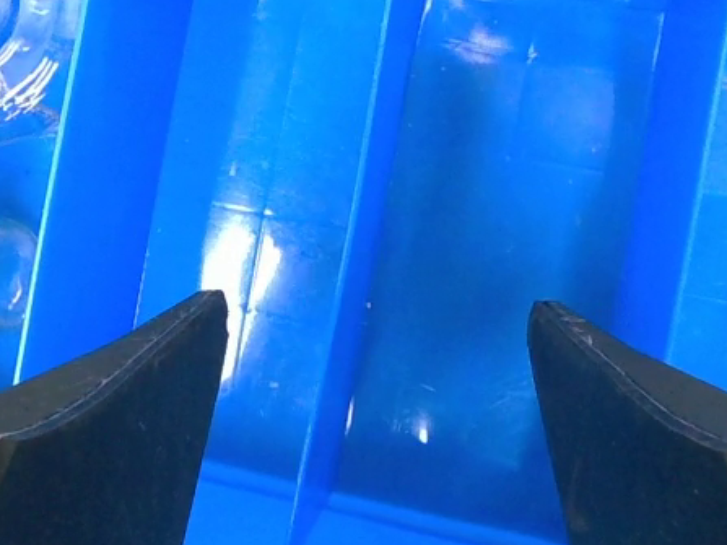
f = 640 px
Is the gap between the camera and the point at [448, 130] smaller than 95 millimeters? Reply YES or NO. NO
what is distance of the point at [101, 483] to the camera
[millimeters] Answer in a sentence. I'd estimate 89 millimeters.
What's the range from the camera to the point at [722, 223] (millimeters)? Tell me briefly. Roughly 201 millimeters from the viewpoint.
If I'm looking through this camera, how far away is the point at [197, 236] (millimeters)? Answer in a sentence. The camera is 228 millimeters from the point at [197, 236].
How far is the point at [483, 113] from me, looking through this camera (millimeters)? Tell me briefly. About 211 millimeters.
